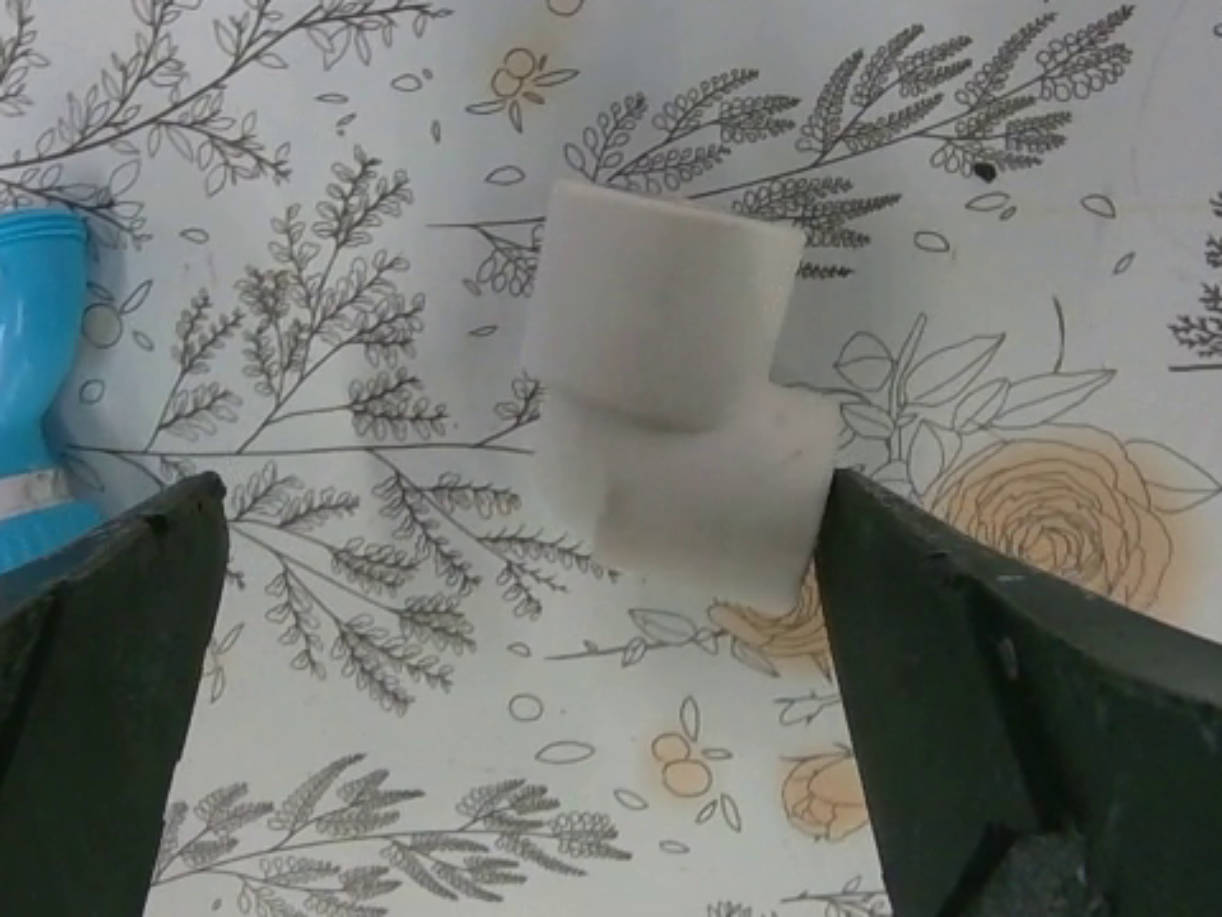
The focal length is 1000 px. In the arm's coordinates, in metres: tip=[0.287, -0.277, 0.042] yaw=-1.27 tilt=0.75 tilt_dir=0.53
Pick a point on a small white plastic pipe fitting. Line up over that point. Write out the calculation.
Small white plastic pipe fitting: at (683, 385)
Spot straight below the gripper: (542, 477)
Error right in the picture ≈ 0.025 m
Error up in the picture ≈ 0.019 m
Picture right, in the arm's axes = (cos(yaw), sin(yaw)) = (cos(-1.27), sin(-1.27)) = (0.296, -0.955)
Picture up, in the arm's axes = (-sin(yaw), cos(yaw)) = (0.955, 0.296)
Move = error right × picture right + error up × picture up = 0.025 × (0.296, -0.955) + 0.019 × (0.955, 0.296) = (0.026, -0.018) m
Goal = tip + move = (0.287, -0.277) + (0.026, -0.018) = (0.313, -0.295) m
Length of the move = √(0.026² + (-0.018)²) = 0.032 m
Lined up to begin with (within 0.02 m)? 0.032 ≥ 0.02, so no
